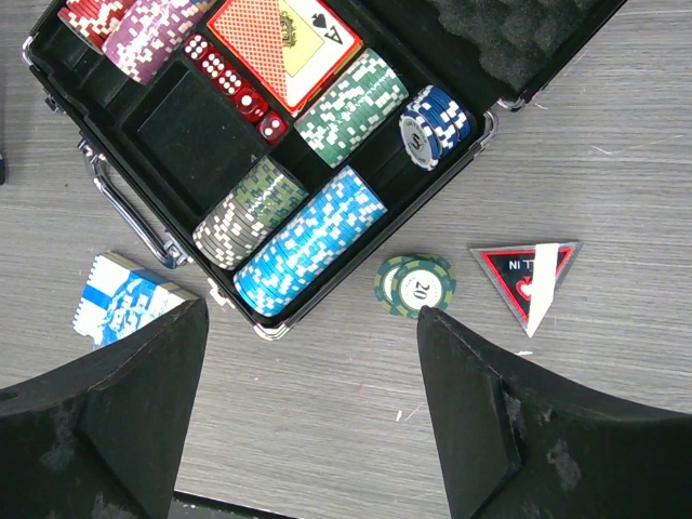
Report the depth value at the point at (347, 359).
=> Roughly 34.8 centimeters
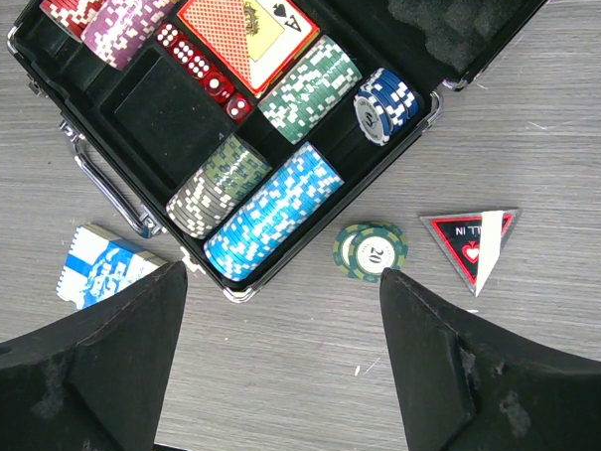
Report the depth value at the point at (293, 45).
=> Roughly 30.7 centimeters
